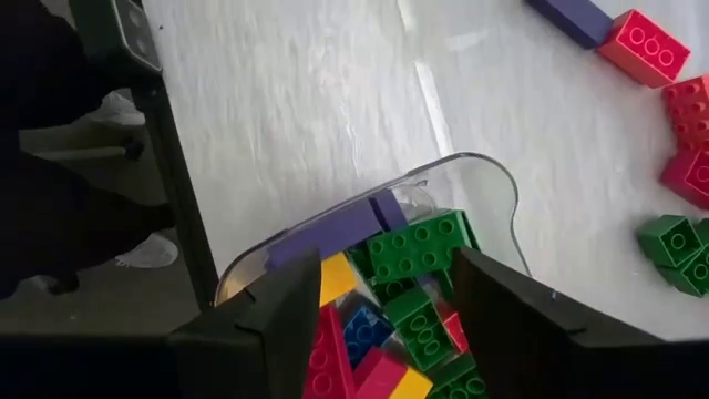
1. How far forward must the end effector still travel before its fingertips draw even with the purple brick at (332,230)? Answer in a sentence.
Along where the gripper points, the separation between its tips and the purple brick at (332,230) is 130 millimeters.
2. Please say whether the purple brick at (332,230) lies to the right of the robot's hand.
Nope.
